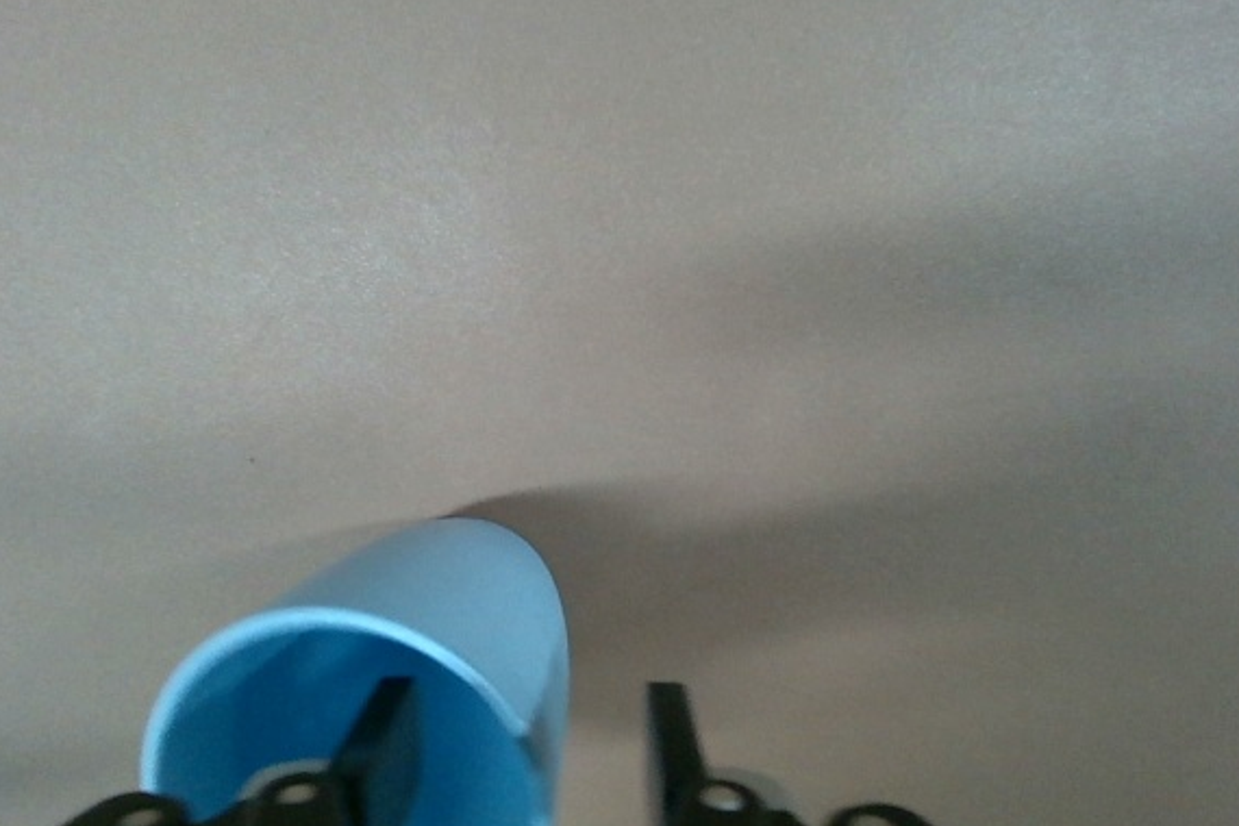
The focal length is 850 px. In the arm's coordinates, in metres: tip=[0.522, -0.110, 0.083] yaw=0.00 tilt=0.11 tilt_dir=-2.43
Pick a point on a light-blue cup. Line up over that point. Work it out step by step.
Light-blue cup: at (448, 605)
Going straight down, the gripper lands at: (531, 754)
Gap right in the picture ≈ -0.015 m
Gap up in the picture ≈ 0.031 m
Picture right, in the arm's axes = (cos(yaw), sin(yaw)) = (cos(0.00), sin(0.00)) = (1.000, 0.000)
Picture up, in the arm's axes = (-sin(yaw), cos(yaw)) = (0.000, 1.000)
Move = gap right · picture right + gap up · picture up = -0.015 · (1.000, 0.000) + 0.031 · (0.000, 1.000) = (-0.015, 0.031) m
Goal = tip + move = (0.522, -0.110) + (-0.015, 0.031) = (0.507, -0.079) m
Length of the move = √((-0.015)² + 0.031²) = 0.034 m
Already lined up (within 0.02 m)? 0.034 ≥ 0.02, so no
